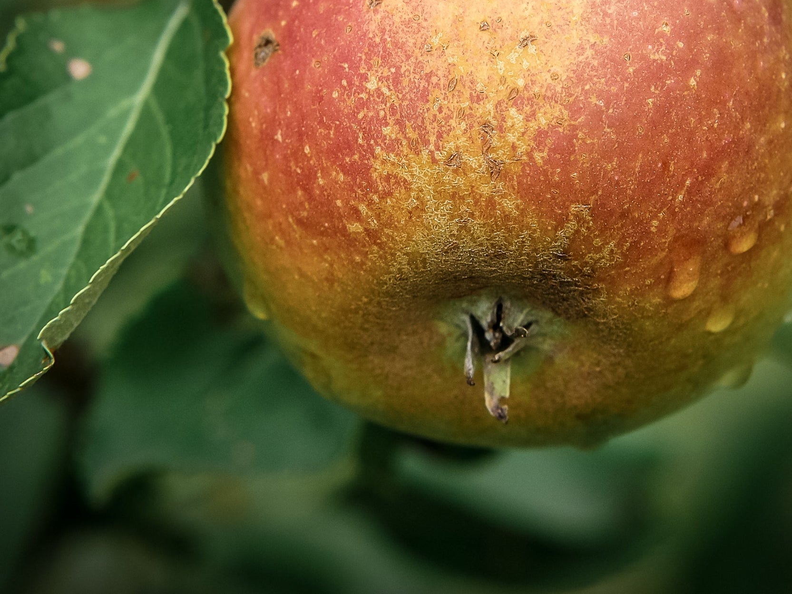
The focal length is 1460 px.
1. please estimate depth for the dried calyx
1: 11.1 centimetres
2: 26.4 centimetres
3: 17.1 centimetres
3: 17.1 centimetres
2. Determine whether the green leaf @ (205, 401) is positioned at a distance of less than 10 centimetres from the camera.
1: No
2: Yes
1: No
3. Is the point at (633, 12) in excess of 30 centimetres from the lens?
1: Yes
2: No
2: No
